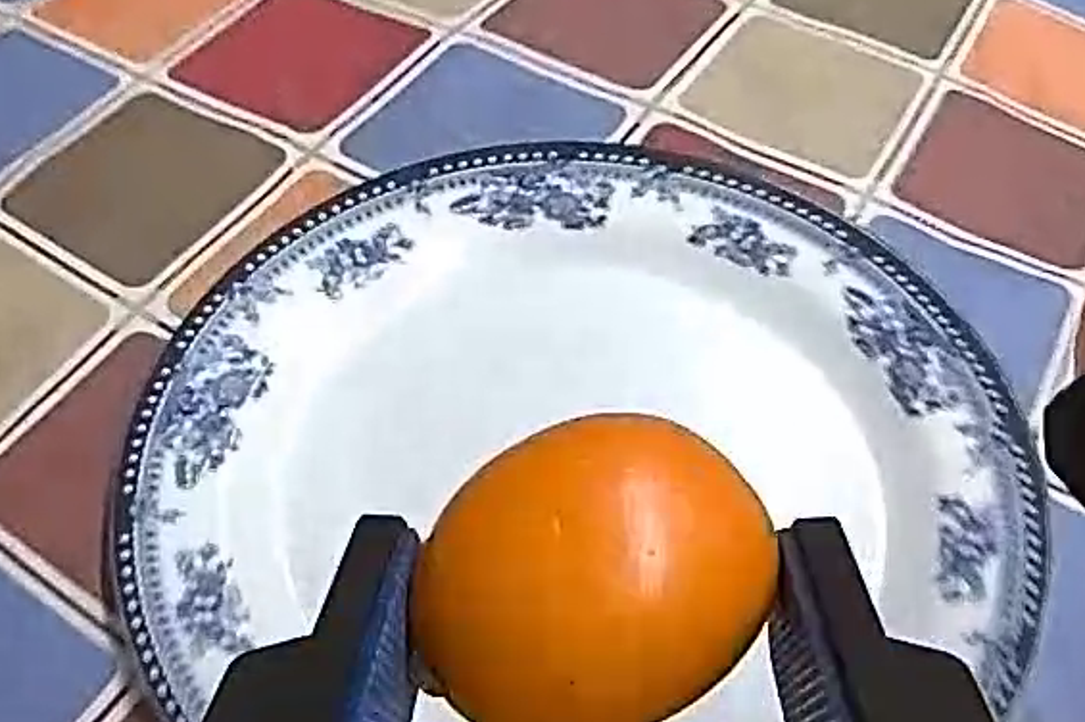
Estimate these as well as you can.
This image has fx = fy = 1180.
Determine whether the large yellow fruit at <603, 571> is narrower than 5.2cm.
yep
